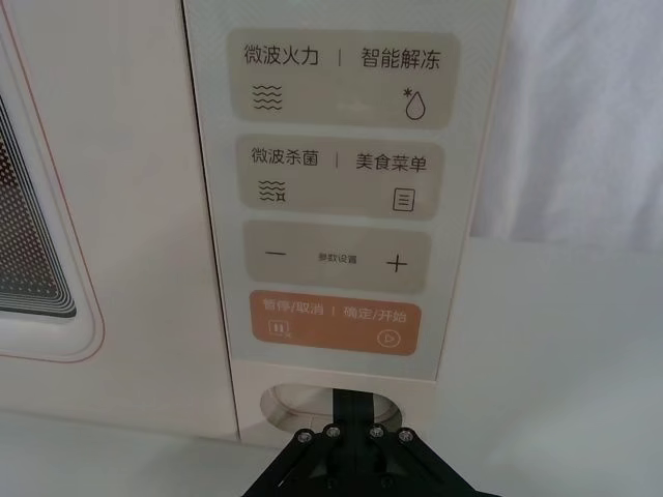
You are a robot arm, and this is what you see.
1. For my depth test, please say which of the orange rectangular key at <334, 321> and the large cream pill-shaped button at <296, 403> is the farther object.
The large cream pill-shaped button
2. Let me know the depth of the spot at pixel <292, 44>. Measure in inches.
4.0 in
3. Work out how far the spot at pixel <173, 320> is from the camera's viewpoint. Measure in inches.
6.1 in
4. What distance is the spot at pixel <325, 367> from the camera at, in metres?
0.154 m
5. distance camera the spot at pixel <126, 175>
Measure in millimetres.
128 mm
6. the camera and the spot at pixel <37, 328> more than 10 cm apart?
Yep
